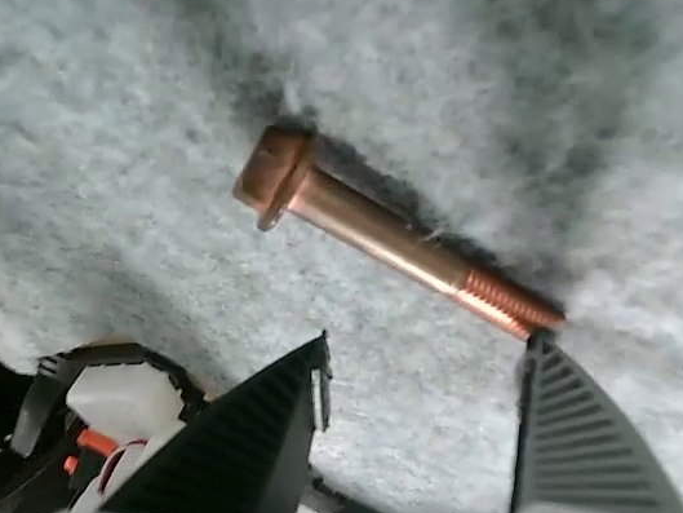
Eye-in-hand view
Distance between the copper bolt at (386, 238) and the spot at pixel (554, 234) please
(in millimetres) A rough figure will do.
About 36 mm apart.

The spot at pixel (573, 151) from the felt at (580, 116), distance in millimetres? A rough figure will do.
They're about 8 mm apart.

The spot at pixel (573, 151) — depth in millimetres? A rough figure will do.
Roughly 109 mm.

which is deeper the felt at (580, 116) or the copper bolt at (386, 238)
The copper bolt is more distant.

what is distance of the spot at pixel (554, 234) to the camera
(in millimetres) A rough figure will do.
Maybe 124 mm.

